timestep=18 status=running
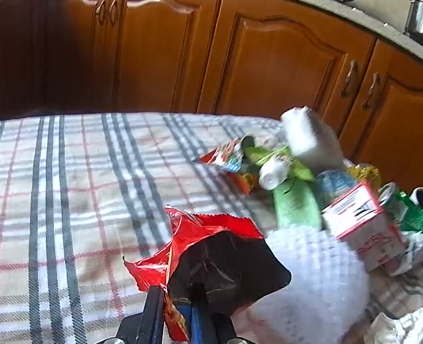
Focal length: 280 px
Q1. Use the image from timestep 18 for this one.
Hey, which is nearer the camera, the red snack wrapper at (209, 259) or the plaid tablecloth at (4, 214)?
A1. the red snack wrapper

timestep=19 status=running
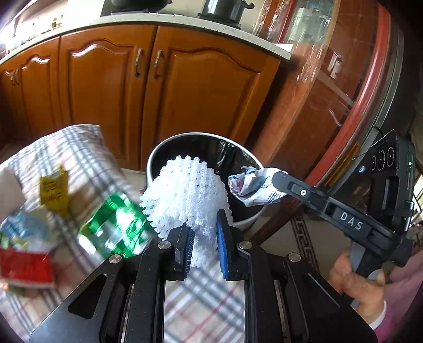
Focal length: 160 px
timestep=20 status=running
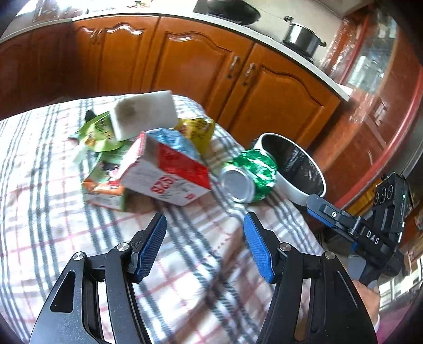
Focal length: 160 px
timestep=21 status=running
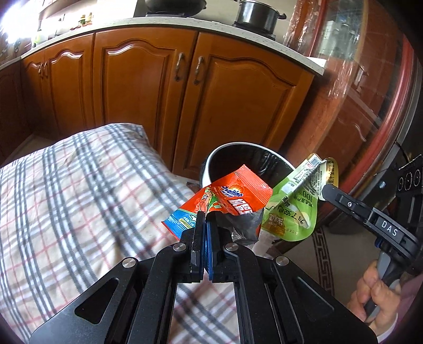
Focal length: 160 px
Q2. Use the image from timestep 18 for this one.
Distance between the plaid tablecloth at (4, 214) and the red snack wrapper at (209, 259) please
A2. 17.2 cm

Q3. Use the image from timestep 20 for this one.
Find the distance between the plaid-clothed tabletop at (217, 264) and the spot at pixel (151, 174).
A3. 10.5 cm

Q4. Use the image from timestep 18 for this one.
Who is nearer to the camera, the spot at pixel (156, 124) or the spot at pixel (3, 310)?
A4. the spot at pixel (3, 310)

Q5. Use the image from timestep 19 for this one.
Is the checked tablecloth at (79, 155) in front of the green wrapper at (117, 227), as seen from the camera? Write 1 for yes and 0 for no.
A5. 0

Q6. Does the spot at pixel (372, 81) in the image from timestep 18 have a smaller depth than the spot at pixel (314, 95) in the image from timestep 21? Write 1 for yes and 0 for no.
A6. 0

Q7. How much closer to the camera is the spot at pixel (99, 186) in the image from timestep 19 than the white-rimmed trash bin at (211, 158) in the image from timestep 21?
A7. 7.9 cm

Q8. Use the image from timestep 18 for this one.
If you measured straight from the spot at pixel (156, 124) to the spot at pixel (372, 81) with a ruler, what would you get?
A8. 62.6 cm

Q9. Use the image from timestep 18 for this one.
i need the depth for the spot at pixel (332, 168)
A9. 24.7 cm

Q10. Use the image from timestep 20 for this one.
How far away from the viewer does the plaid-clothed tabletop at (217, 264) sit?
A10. 14.0 cm

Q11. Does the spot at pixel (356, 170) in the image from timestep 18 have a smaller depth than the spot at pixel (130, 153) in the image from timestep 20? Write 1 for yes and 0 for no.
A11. 0

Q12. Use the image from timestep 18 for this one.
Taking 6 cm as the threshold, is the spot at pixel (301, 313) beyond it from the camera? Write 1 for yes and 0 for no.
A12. 1

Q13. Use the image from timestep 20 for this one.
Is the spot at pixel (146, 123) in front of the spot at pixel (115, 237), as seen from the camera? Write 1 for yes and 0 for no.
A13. 0

